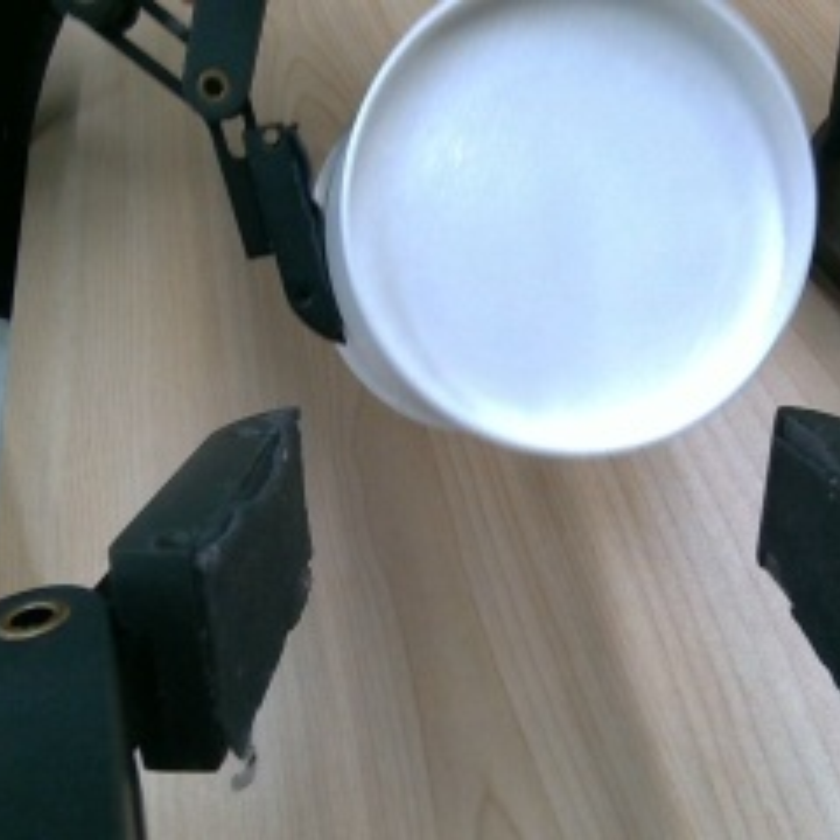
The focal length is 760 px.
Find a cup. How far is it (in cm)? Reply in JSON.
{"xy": [565, 183], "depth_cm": 13.0}
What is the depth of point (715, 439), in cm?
20.1
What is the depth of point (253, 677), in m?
0.08
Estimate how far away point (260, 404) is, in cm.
23.6
